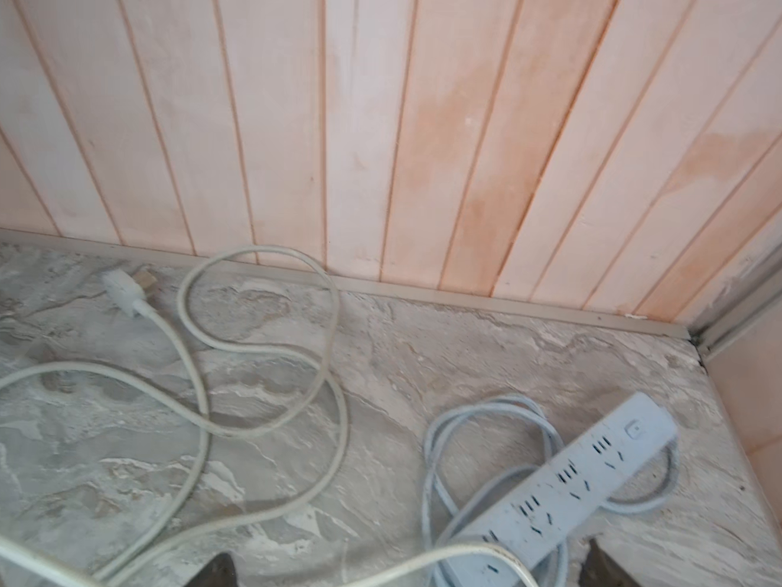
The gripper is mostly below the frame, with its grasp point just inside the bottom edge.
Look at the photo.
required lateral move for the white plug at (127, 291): left
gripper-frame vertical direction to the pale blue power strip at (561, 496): down
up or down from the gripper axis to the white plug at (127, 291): down
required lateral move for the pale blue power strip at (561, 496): right
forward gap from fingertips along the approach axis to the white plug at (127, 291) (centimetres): 27.6
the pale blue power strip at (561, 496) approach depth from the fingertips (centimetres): 16.1
